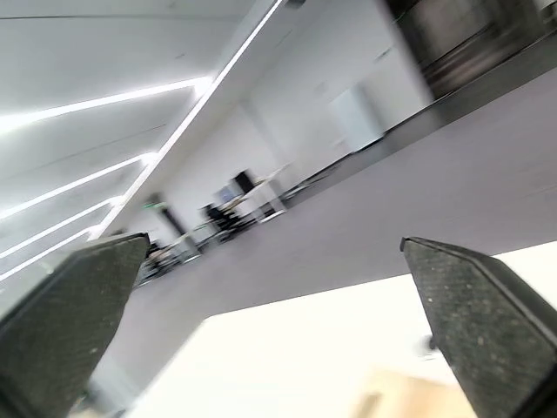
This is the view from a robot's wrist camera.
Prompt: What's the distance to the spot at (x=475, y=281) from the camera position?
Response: 6.4 cm

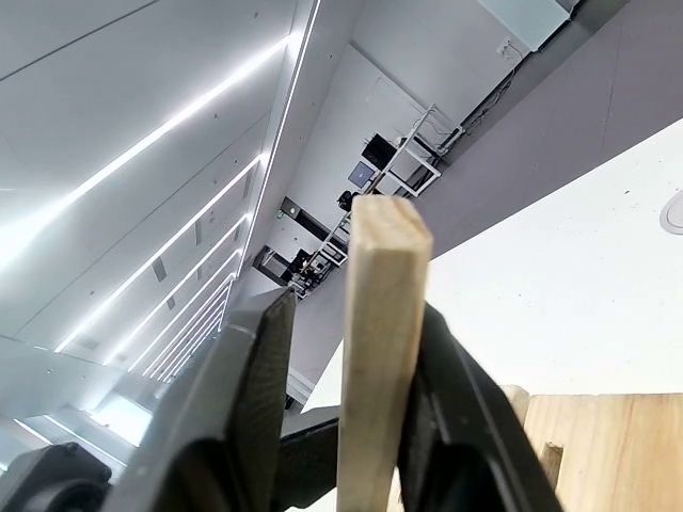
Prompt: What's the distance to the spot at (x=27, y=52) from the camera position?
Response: 124.4 cm

